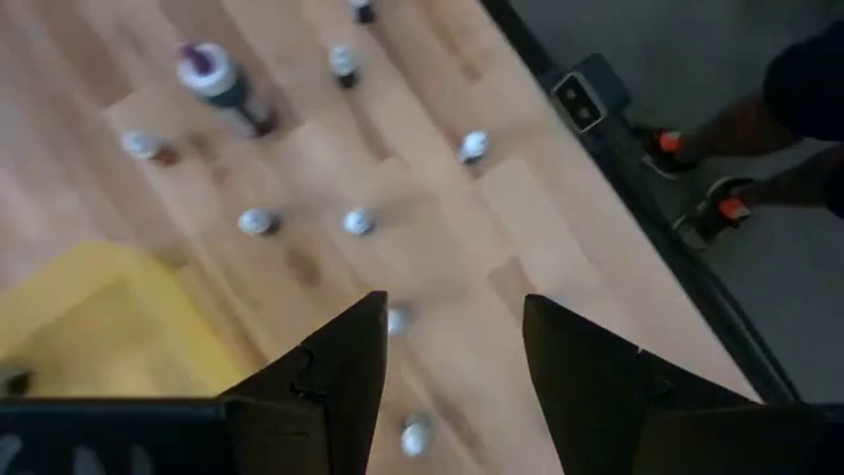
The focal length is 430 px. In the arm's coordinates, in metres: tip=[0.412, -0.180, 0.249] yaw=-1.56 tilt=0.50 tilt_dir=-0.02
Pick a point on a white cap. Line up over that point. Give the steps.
White cap: pixel (141, 145)
Where the gripper would land: (435, 311)
Gap right in the picture ≈ -0.215 m
Gap up in the picture ≈ 0.120 m
Picture right, in the arm's axes = (cos(yaw), sin(yaw)) = (cos(-1.56), sin(-1.56)) = (0.011, -1.000)
Picture up, in the arm's axes = (-sin(yaw), cos(yaw)) = (1.000, 0.011)
Move = gap right * picture right + gap up * picture up = -0.215 * (0.011, -1.000) + 0.120 * (1.000, 0.011) = (0.118, 0.216) m
Target = tip + move = (0.412, -0.180) + (0.118, 0.216) = (0.530, 0.036) m
Length of the move = sqrt(0.118^2 + 0.216^2) = 0.246 m
Lined up before moving (within 0.02 m)? 0.246 >= 0.02, so no
